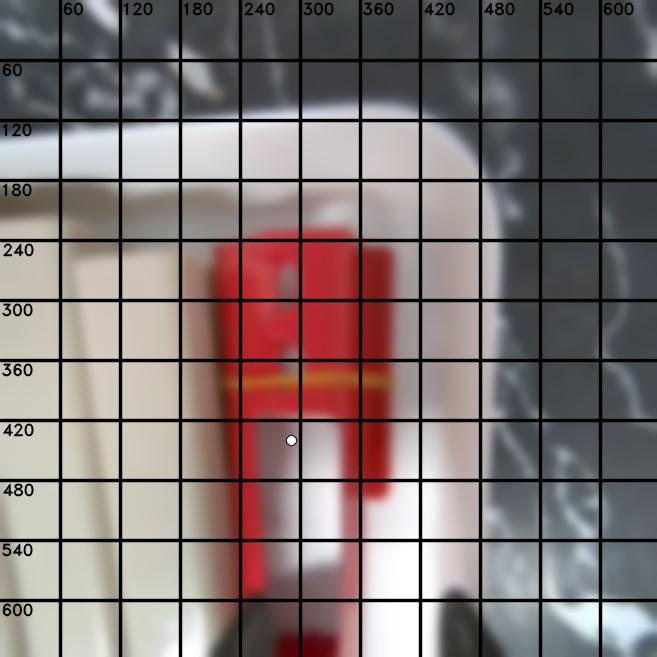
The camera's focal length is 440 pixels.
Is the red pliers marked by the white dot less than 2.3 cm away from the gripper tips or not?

No.

